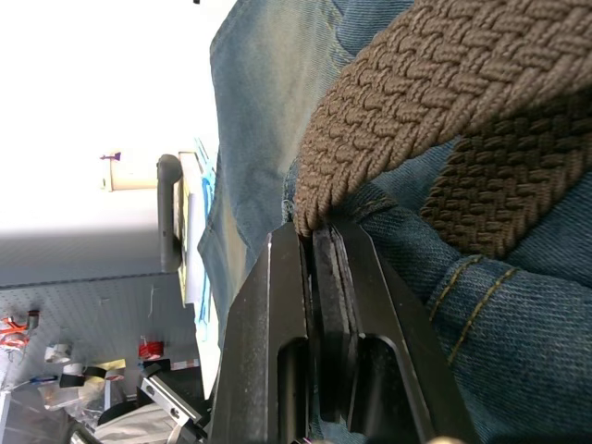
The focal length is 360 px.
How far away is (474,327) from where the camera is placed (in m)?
0.08

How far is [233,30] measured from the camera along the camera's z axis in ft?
1.17

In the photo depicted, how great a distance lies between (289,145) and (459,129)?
8.35 inches

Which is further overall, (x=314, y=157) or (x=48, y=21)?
(x=48, y=21)

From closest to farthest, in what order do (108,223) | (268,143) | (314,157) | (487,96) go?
(487,96)
(314,157)
(268,143)
(108,223)

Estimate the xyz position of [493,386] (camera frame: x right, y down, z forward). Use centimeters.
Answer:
(4.4, 3.7, 8.0)

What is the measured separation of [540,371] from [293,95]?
0.23 meters

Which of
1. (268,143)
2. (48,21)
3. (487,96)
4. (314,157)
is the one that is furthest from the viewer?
(48,21)

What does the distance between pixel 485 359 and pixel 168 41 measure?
0.69 m

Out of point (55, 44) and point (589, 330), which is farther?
point (55, 44)

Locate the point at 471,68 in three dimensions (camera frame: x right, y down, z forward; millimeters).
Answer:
(30, -26, 62)

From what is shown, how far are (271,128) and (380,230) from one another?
0.22 meters

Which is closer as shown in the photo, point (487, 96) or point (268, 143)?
point (487, 96)

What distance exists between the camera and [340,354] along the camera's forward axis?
62 millimetres

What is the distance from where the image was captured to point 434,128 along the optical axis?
6.5 cm

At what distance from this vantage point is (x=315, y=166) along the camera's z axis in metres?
0.08

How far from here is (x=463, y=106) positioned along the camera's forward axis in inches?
2.46

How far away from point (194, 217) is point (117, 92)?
277 millimetres

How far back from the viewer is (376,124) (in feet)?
0.23

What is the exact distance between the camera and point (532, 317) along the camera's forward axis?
77 millimetres

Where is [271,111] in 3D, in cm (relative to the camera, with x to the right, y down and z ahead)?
(-2.0, -8.8, 29.7)

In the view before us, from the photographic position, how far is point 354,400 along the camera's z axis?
0.208 ft
